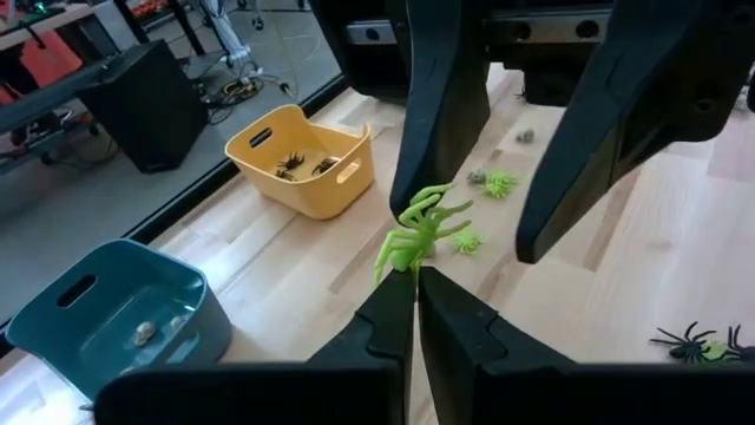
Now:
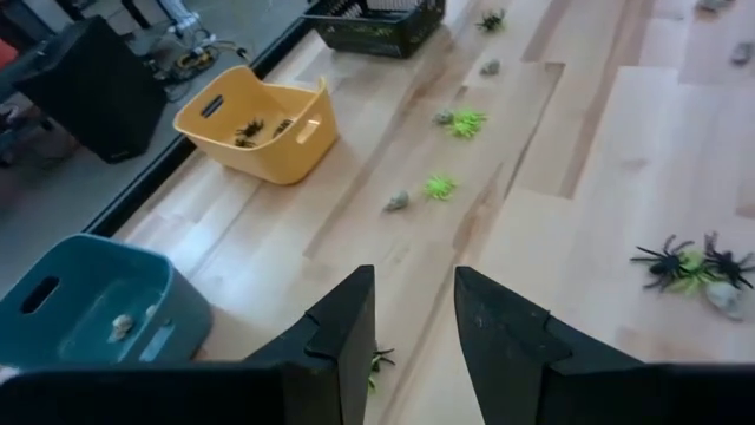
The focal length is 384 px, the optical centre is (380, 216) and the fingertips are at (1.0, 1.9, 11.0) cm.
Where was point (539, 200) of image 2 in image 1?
[562, 268]
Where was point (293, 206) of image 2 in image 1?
[323, 240]
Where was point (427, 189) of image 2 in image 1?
[454, 242]
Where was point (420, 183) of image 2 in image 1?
[448, 236]
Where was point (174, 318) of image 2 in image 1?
[199, 331]
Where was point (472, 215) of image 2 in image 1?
[497, 273]
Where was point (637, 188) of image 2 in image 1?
[660, 270]
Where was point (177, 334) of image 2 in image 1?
[199, 348]
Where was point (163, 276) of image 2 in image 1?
[195, 290]
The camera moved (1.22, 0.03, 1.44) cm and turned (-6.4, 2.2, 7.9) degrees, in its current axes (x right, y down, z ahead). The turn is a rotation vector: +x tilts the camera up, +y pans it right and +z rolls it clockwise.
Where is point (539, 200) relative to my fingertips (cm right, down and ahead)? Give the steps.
Same point in image 1: (562, 268)
Lens distortion: small
Without the rotation = (562, 268) rotated by (6.4, -2.2, -7.9) degrees = (546, 201)
Shift in x = 546 − 539 = 7 px, too small to triangulate
Estimated depth ≈ 27.4 cm
Right of the camera = (x − centre x) × depth ÷ focal length = (539 − 380) × 27.4 ÷ 384 = 11.3 cm
Down from the camera = (y − centre y) × depth ÷ focal length = (200 − 216) × 27.4 ÷ 384 = -1.1 cm
Offset = (right, down, depth) − fingertips = (11.3, -1.1, 27.4) − (1.0, 1.9, 11.0) = (10.3, -3.0, 16.4) cm
Between the fingers? no
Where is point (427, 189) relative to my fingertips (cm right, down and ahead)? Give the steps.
Same point in image 1: (454, 242)
Lens distortion: small
Without the rotation = (454, 242) rotated by (6.4, -2.2, -7.9) degrees = (439, 190)
Shift in x = 439 − 427 = 12 px
Pixels from centre = 439 − 380 = 59 px
Depth = (focal length × move right − pixels from centre × move ahead) ÷ shift = (384 × 1.22 − 59 × 1.44) ÷ 12 = (468.48 − 84.96) ÷ 12 = 383.52 ÷ 12 = 32.0 cm
Right of the camera = (x − centre x) × depth ÷ focal length = (427 − 380) × 32.0 ÷ 384 = 3.9 cm
Down from the camera = (y − centre y) × depth ÷ focal length = (189 − 216) × 32.0 ÷ 384 = -2.2 cm
Offset = (right, down, depth) − fingertips = (3.9, -2.2, 32.0) − (1.0, 1.9, 11.0) = (2.9, -4.1, 21.0) cm
Between the fingers? no
